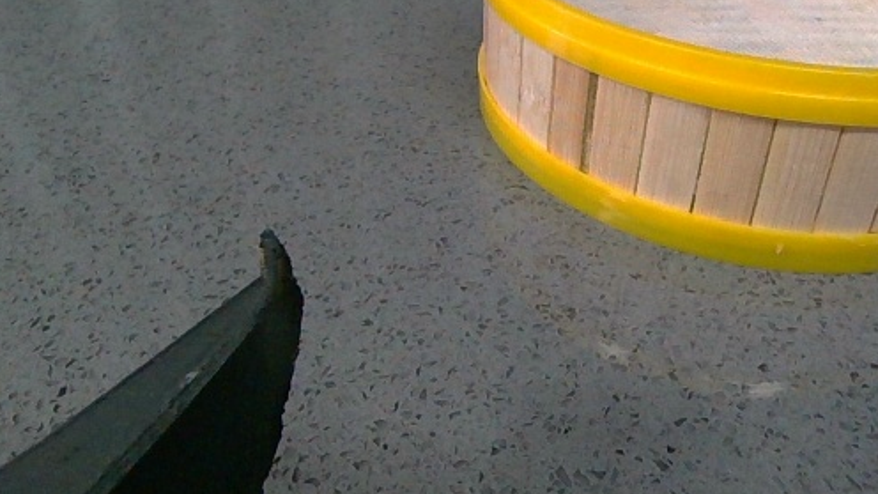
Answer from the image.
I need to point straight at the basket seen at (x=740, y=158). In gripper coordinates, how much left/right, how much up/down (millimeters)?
53 millimeters to the right, then 35 millimeters down

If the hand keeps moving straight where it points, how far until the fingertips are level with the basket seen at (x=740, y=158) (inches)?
about 3.7 inches

